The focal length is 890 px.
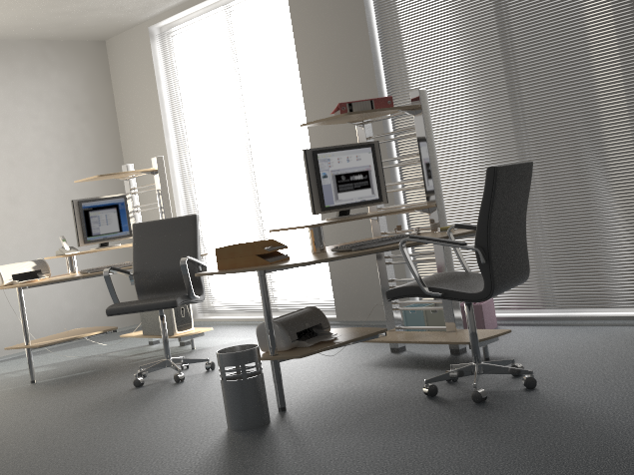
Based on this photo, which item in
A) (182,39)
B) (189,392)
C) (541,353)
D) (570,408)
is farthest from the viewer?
(182,39)

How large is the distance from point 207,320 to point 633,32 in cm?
480

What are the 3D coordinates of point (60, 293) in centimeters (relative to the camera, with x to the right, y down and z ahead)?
(-249, 55, 853)

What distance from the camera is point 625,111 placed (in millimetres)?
5250

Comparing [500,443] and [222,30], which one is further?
[222,30]

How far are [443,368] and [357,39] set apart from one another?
9.14 feet

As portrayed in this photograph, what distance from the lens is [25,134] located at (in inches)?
330

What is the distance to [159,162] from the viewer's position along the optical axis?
283 inches

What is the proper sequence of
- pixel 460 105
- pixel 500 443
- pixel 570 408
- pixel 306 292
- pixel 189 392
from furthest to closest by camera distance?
pixel 306 292, pixel 460 105, pixel 189 392, pixel 570 408, pixel 500 443

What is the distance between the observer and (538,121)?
567 centimetres

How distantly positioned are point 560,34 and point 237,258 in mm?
2537

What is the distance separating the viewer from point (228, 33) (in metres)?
7.88

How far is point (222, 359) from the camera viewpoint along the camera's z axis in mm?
4195

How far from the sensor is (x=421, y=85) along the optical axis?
6.29m

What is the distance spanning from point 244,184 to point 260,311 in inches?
45.9

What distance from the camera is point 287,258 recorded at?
4609mm

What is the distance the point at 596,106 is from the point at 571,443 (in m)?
2.70

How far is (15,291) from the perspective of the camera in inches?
324

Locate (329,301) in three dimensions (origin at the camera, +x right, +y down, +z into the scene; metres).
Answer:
(0.11, 0.53, 7.43)

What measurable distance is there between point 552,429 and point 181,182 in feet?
18.6

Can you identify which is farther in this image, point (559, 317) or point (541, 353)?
point (559, 317)

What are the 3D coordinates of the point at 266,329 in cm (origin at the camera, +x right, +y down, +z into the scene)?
(-26, 46, 445)

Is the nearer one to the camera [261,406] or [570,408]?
[570,408]
